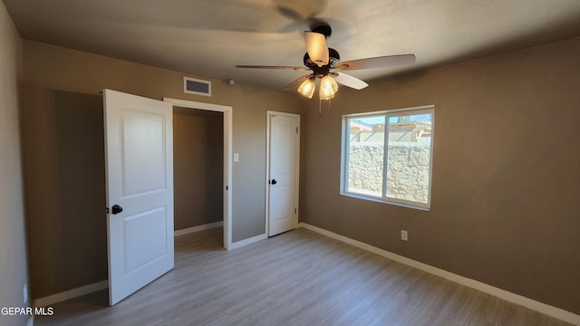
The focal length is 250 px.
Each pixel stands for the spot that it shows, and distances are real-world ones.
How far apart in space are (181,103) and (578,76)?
12.6ft

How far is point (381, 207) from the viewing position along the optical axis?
336 centimetres

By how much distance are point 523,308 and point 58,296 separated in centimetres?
437

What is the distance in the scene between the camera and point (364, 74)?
9.98ft

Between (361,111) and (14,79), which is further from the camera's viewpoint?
(361,111)

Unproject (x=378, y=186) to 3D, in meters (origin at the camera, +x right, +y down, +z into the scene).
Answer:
(1.27, 0.33, 3.51)

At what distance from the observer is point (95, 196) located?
98.0 inches

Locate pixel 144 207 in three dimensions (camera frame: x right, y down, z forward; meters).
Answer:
(-1.52, 0.47, 2.55)

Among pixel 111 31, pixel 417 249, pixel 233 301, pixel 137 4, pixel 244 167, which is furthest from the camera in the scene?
pixel 244 167

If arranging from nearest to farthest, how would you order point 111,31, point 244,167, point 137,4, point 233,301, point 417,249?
point 137,4 < point 111,31 < point 233,301 < point 417,249 < point 244,167

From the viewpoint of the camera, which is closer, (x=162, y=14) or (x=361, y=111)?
(x=162, y=14)

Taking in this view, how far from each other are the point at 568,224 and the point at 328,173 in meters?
2.63

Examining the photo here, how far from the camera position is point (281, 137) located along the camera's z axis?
405 centimetres

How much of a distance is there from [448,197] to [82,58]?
4.05 meters

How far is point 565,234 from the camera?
2.11 m

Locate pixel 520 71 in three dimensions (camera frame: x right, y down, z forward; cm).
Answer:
(214, -85, 227)

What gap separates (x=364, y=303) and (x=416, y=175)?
1673 mm

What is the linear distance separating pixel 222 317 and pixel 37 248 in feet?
5.87

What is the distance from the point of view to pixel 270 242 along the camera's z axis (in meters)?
3.80

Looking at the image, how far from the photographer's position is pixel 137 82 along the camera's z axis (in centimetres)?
269

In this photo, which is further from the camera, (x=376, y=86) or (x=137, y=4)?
(x=376, y=86)

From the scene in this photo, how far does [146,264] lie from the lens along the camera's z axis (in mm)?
2594

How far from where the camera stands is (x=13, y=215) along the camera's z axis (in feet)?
5.59
